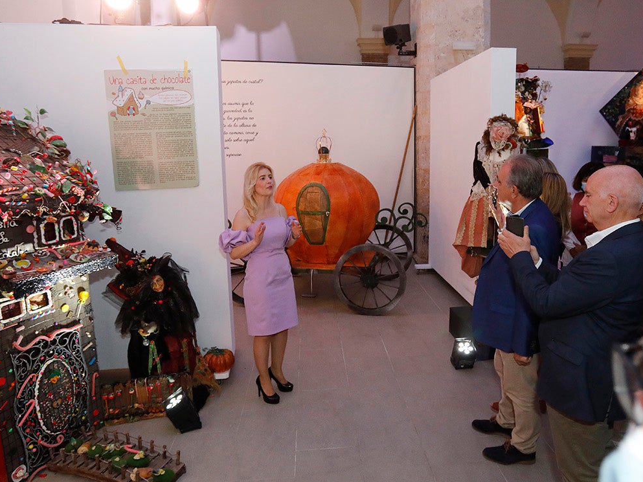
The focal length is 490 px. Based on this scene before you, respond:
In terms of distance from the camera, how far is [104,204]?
11.1 feet

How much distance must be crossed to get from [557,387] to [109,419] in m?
2.94

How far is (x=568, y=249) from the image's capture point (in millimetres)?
4476

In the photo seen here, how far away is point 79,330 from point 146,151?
144 centimetres

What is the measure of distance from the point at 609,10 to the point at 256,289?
13889 millimetres

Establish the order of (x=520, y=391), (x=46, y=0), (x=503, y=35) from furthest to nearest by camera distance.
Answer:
(x=503, y=35) → (x=46, y=0) → (x=520, y=391)

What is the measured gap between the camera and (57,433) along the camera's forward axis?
3.07 metres

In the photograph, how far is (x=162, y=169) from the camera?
388 centimetres

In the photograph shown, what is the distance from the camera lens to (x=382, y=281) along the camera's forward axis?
267 inches

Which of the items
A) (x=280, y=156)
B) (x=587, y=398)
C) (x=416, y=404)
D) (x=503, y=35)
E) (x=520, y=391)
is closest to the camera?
(x=587, y=398)

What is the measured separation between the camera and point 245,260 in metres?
3.82

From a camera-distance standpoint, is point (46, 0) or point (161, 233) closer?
point (161, 233)

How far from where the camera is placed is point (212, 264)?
408 cm

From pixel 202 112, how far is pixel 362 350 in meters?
2.57

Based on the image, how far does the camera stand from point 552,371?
224cm

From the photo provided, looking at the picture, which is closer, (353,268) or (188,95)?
(188,95)

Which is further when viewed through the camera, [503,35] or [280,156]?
[503,35]

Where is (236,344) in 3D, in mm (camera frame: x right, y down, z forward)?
(-844, 1023, 4889)

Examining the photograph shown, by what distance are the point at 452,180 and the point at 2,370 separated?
196 inches

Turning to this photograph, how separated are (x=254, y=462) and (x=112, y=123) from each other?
104 inches

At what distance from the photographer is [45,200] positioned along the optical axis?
2.84 meters

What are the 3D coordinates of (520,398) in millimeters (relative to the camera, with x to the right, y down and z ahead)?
(1166, 919, 2888)

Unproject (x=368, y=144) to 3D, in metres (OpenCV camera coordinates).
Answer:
(0.79, -1.63, 8.35)
